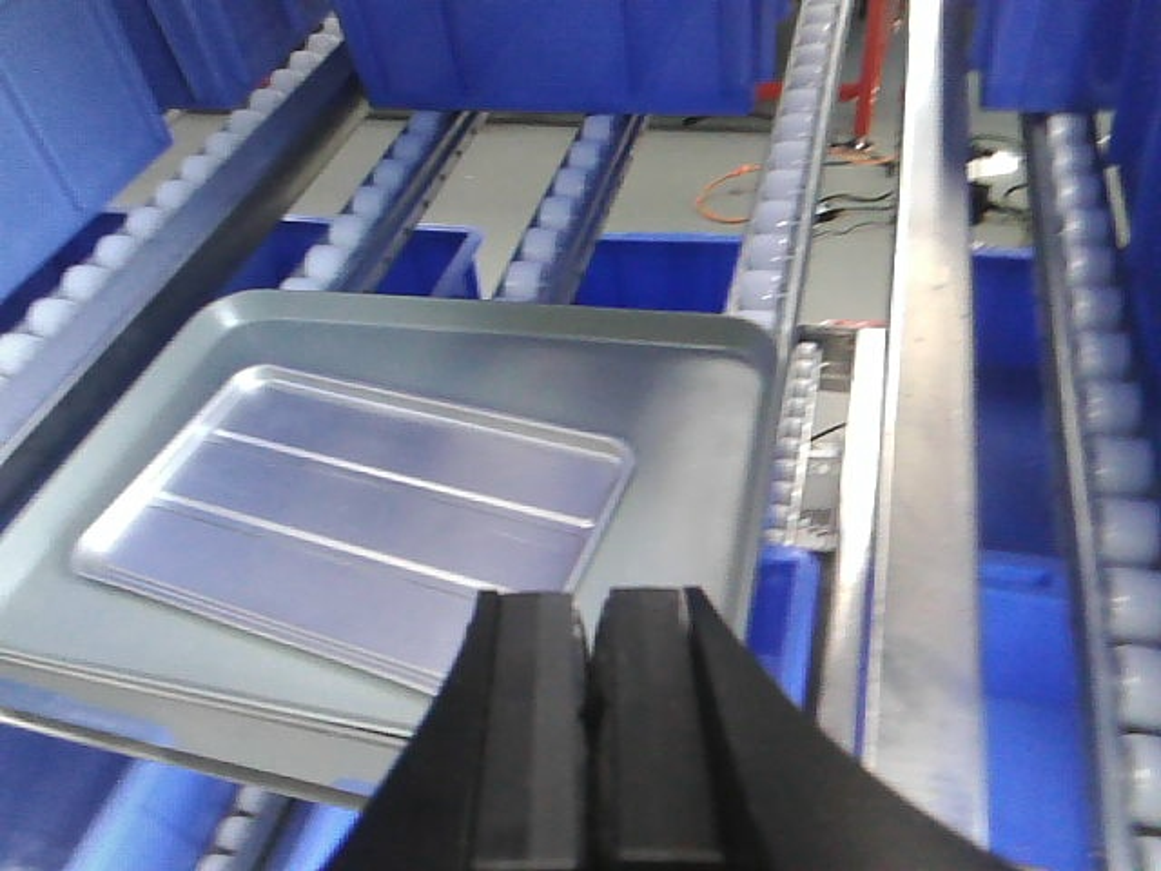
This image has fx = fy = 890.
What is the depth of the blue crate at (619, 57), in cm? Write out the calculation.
Physical size ≈ 31.8 cm
Endpoints: (354, 57), (771, 57)
Size in pixels = 771 − 354 = 417 px
Distance from the camera = focal length × physical size / size in pixels = 890 × 31.8 / 417 = 67.9 cm
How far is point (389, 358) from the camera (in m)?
0.507
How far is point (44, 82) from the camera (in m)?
0.610
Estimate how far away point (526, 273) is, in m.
0.567
